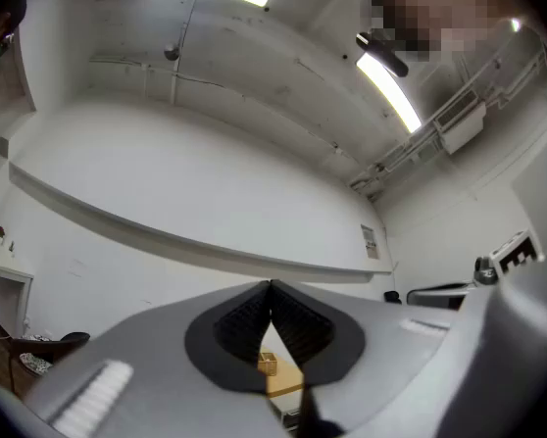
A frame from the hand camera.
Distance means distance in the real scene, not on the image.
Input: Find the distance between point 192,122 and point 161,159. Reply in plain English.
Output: Estimated: 0.71m.
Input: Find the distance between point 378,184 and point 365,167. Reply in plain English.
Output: Estimated: 0.65m.
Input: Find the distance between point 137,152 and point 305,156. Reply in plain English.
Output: Estimated: 2.12m.
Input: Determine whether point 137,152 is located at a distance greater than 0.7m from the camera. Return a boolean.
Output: True
